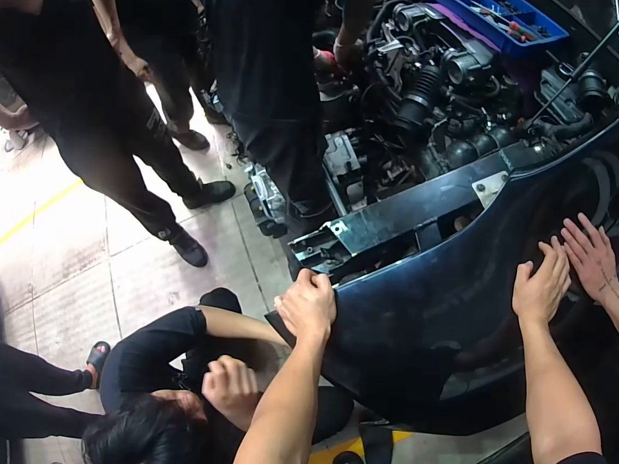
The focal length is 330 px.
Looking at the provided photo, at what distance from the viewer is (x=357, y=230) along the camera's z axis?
2.030 feet

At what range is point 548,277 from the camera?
44.8 centimetres

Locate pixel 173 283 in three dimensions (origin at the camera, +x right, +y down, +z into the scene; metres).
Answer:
(-0.666, 0.257, 1.522)

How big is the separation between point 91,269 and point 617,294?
219.4 centimetres

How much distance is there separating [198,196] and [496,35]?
1.444 meters

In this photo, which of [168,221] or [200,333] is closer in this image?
[200,333]

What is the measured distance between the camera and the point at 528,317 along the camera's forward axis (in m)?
0.444

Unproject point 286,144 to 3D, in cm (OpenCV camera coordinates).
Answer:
(-5.1, -19.0, 71.2)

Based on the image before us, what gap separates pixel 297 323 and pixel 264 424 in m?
0.229

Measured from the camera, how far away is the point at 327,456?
1.161m

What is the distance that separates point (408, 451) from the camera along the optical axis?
1.151m

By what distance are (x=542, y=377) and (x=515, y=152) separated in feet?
1.633

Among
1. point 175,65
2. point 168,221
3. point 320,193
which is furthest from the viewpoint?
point 168,221

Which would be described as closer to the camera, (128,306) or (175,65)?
(175,65)

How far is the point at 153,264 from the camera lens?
1590 mm

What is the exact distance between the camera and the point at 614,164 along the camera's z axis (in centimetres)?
68.3

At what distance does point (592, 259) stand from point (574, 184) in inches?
16.02

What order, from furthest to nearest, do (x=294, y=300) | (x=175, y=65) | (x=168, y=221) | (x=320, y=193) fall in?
(x=168, y=221), (x=175, y=65), (x=320, y=193), (x=294, y=300)

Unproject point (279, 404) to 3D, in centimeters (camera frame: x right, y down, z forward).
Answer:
(-3.8, 19.7, 34.5)

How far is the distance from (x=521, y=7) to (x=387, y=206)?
38.98 inches

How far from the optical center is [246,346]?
117.2 cm

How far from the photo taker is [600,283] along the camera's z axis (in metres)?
0.439

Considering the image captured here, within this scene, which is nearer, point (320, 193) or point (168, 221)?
point (320, 193)
